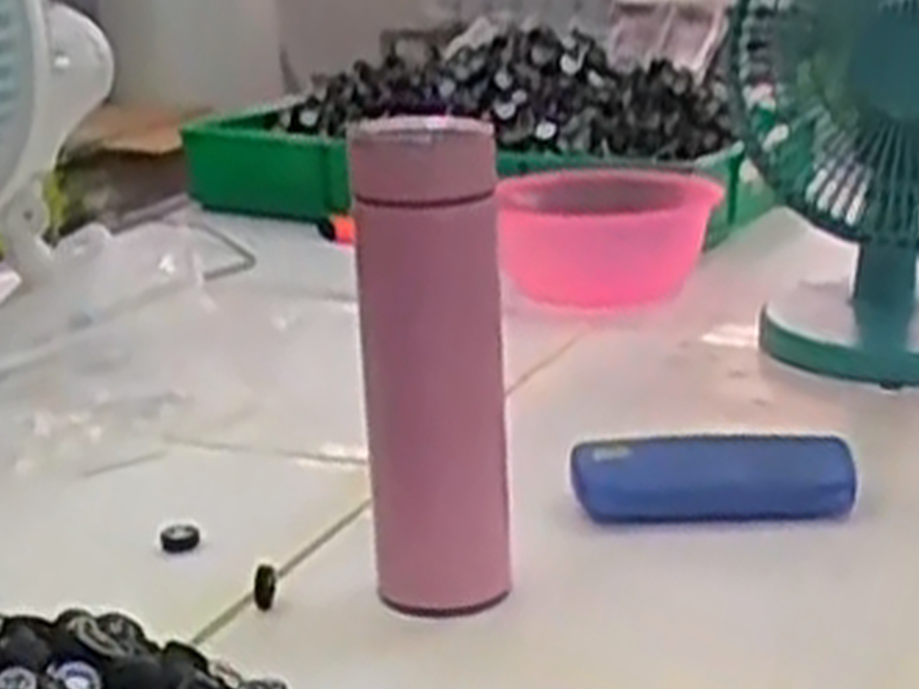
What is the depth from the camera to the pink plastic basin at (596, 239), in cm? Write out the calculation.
Edge pixels: (495, 195), (724, 195)
Physical size across the line of sight ≈ 17.8 cm
Size in the image = 724 - 495 = 229 px
Focal length ≈ 1650 px
Depth = focal length × physical size / size in the image = 1650 × 17.8 / 229 = 128.3 cm
